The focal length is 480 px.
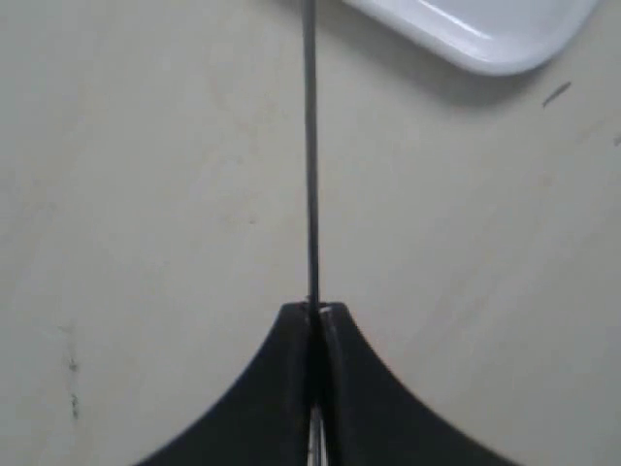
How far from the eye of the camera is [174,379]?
26.7 cm

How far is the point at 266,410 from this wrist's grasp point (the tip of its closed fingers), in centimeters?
4.8

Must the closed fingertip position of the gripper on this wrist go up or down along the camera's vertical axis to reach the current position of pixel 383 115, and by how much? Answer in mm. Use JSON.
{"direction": "up", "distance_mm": 77}

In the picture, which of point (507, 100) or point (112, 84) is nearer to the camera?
point (507, 100)

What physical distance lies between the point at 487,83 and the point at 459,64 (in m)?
0.016

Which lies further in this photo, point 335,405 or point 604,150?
point 604,150

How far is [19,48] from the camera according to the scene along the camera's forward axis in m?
0.266

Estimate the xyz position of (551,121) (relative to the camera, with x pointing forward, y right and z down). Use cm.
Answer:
(20.9, 10.5, -3.9)

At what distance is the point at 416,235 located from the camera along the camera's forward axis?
22.7 cm

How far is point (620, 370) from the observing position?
21.3 centimetres

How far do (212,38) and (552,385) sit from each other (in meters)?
0.231

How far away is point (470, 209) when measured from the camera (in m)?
0.220

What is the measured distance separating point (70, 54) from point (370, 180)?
0.175 meters

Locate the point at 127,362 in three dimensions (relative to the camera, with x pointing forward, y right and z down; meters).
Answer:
(0.273, -0.103, 0.086)

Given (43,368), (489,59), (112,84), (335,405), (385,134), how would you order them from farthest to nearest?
(43,368) > (112,84) > (385,134) > (489,59) > (335,405)

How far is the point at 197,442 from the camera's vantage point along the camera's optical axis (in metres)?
0.063

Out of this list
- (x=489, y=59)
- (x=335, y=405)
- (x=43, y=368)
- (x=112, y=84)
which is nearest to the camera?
(x=335, y=405)

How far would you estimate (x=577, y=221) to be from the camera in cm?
21.1

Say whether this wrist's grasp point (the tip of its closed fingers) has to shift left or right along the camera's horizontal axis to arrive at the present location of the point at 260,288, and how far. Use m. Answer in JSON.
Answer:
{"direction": "left", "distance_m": 0.027}

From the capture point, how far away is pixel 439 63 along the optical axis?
217 mm

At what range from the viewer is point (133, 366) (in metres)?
0.272

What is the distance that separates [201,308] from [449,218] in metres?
0.137

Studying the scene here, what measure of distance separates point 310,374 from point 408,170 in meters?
0.143

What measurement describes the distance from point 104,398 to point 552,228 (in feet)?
0.840

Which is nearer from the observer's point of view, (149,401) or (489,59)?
(489,59)

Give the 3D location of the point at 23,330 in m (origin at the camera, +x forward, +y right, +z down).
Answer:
(0.287, -0.170, 0.071)

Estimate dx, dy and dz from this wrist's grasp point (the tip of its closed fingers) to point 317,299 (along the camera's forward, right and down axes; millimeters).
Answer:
(122, 3, 13)
